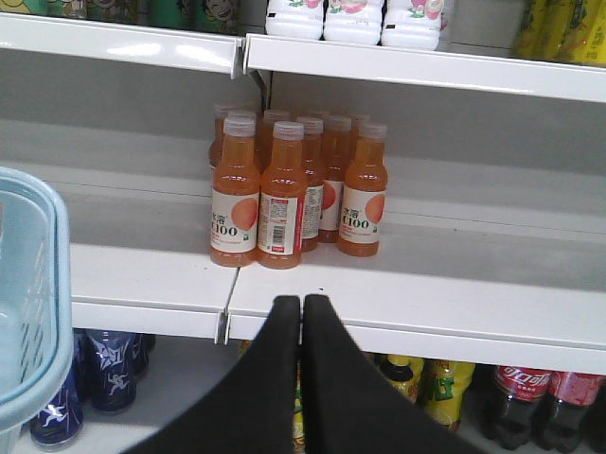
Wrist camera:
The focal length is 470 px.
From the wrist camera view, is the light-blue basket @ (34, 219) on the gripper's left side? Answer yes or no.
yes
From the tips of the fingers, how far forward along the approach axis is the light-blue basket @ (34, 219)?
Looks like 0.176 m.
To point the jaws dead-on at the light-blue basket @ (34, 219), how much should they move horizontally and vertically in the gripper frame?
Move 0.166 m to the left and 0.040 m down.
